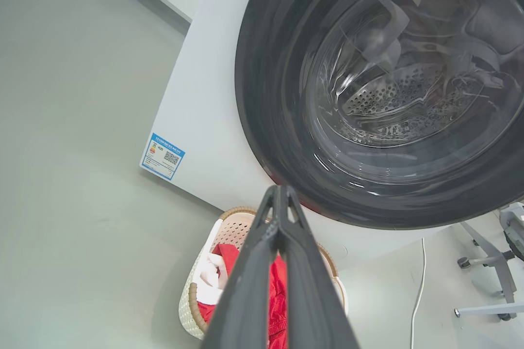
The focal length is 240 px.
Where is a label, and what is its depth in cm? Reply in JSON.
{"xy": [162, 155], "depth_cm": 47.8}
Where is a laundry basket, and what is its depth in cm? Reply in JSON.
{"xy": [229, 230], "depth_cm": 48.9}
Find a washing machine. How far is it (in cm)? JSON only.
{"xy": [398, 105], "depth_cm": 38.0}
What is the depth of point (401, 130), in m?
0.41
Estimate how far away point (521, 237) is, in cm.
114.6
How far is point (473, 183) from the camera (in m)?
0.38
